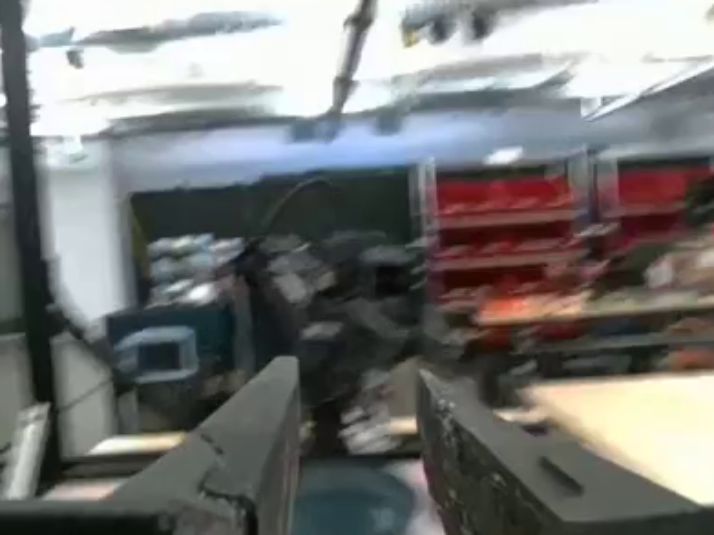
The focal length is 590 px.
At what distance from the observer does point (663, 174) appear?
423.7 centimetres

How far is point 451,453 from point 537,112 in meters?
5.098

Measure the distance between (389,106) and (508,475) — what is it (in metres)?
4.936

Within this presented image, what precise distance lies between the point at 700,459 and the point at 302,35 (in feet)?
12.502

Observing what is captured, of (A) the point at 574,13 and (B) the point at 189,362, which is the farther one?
(A) the point at 574,13

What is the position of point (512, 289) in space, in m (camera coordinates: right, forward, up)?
(1.024, 4.093, -0.149)

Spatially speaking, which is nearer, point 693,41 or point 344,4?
point 344,4

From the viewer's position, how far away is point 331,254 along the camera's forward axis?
685 millimetres

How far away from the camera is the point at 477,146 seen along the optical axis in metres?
4.795

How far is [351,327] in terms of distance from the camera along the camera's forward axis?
558 mm

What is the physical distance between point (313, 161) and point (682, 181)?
2611mm

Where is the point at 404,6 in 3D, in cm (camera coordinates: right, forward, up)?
(27.4, 360.0, 156.3)

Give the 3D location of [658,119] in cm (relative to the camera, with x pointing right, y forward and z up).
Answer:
(229.2, 481.2, 113.4)

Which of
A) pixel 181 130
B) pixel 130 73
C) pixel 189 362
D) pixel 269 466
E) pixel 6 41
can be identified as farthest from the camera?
pixel 181 130

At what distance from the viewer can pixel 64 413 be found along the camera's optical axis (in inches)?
28.73

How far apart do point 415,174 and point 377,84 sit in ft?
2.647

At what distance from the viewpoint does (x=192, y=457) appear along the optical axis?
6.6 centimetres

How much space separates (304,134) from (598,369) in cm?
290.5

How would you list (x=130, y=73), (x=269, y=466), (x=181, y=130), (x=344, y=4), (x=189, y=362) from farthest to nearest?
(x=181, y=130)
(x=130, y=73)
(x=344, y=4)
(x=189, y=362)
(x=269, y=466)

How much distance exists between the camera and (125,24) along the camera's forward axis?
3437 mm

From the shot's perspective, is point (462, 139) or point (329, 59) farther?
point (462, 139)

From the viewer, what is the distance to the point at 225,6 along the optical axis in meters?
3.405

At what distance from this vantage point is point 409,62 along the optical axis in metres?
4.155
